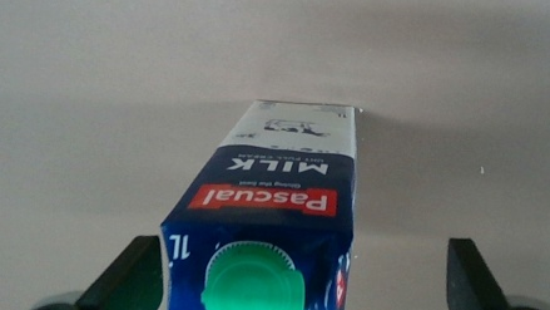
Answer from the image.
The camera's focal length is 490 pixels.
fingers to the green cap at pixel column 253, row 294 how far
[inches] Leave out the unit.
0.8
